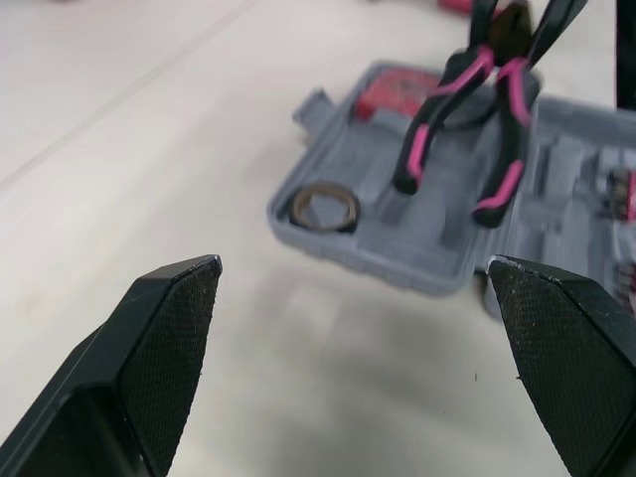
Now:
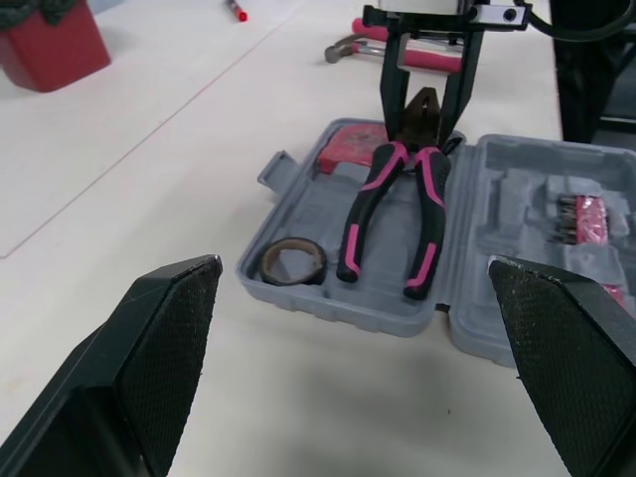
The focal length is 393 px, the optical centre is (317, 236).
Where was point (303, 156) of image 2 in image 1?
[340, 99]
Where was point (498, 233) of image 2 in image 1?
[543, 203]
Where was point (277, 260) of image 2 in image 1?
[308, 205]
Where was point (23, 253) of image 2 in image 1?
[41, 171]
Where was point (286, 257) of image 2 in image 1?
[317, 204]
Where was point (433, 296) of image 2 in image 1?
[474, 258]
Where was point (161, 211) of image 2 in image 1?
[186, 141]
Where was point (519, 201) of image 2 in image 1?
[568, 171]
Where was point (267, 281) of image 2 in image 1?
[297, 224]
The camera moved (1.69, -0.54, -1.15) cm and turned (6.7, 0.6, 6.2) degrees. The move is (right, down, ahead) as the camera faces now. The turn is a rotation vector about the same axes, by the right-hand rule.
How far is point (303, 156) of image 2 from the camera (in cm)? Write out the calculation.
Same point in image 1: (340, 99)
Lens distortion: small
Without the rotation = (340, 99) rotated by (-6.7, -0.6, -6.2) degrees = (323, 147)
Parallax in x = 323 - 303 = 20 px
Pixels from centre = 323 - 317 = 6 px
Depth = (focal length * move right - pixels from centre * move ahead) / parallax = (393 * 1.69 - 6 * (-1.15)) / 20 = (664.17 - (-6.9)) / 20 = 671.07 / 20 = 33.6 cm
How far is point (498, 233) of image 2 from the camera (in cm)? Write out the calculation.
Same point in image 1: (543, 203)
Lens distortion: small
Without the rotation = (543, 203) rotated by (-6.7, -0.6, -6.2) degrees = (534, 225)
Parallax in x = 534 - 498 = 36 px
Pixels from centre = 534 - 317 = 217 px
Depth = (focal length * move right - pixels from centre * move ahead) / parallax = (393 * 1.69 - 217 * (-1.15)) / 36 = (664.17 - (-249.55)) / 36 = 913.72 / 36 = 25.4 cm
